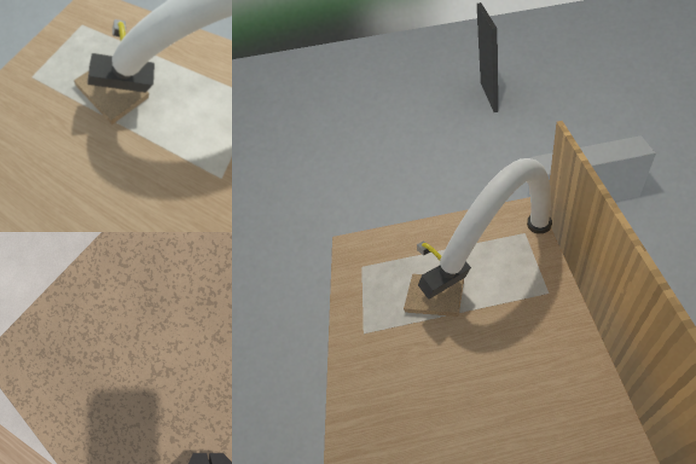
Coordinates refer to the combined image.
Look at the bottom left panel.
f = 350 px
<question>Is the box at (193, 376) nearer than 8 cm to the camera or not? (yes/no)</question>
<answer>no</answer>
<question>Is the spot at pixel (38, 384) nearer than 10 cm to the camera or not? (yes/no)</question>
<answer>no</answer>
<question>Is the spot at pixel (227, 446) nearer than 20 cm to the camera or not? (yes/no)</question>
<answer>yes</answer>
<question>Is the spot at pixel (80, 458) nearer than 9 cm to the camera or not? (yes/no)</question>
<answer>no</answer>
